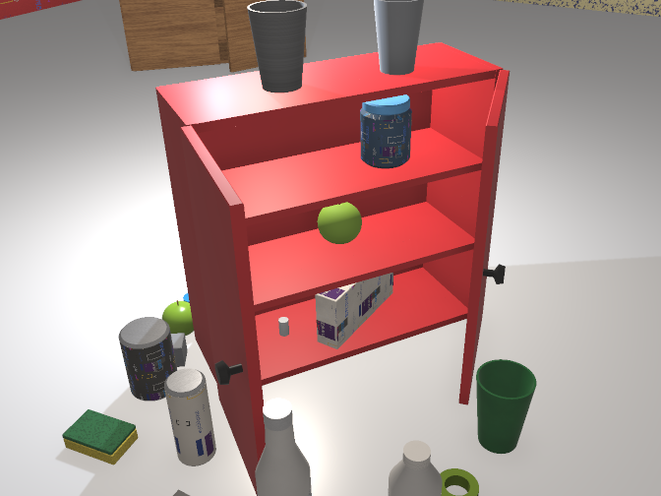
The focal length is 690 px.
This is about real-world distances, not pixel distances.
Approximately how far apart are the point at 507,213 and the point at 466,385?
626mm

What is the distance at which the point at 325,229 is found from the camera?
43.42 inches

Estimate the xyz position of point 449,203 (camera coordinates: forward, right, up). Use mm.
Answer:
(1186, 203, 77)

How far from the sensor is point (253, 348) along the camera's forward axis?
2.414 ft

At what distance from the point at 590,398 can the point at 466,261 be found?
0.293 meters

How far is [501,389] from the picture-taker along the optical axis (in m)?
0.961

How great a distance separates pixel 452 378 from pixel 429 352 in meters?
0.069

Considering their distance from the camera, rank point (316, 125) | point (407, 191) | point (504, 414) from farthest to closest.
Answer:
point (407, 191) > point (316, 125) > point (504, 414)

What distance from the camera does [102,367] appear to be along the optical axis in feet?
3.671

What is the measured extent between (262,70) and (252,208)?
0.183 meters

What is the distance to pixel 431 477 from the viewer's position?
0.757 m

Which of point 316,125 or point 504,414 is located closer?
point 504,414

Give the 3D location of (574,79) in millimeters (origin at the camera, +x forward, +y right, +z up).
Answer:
(2320, 819, 566)

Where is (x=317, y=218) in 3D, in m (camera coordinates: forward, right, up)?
(1.169, -0.022, 0.049)

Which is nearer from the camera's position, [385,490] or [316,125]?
[385,490]

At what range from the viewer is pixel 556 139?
1.883 meters

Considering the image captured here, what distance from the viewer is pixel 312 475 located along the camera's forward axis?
3.023ft

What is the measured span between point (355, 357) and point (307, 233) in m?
0.221

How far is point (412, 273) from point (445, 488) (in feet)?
1.664

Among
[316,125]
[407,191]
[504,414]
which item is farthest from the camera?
[407,191]

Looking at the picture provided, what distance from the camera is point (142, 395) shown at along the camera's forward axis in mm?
1040

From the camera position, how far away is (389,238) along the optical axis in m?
1.145
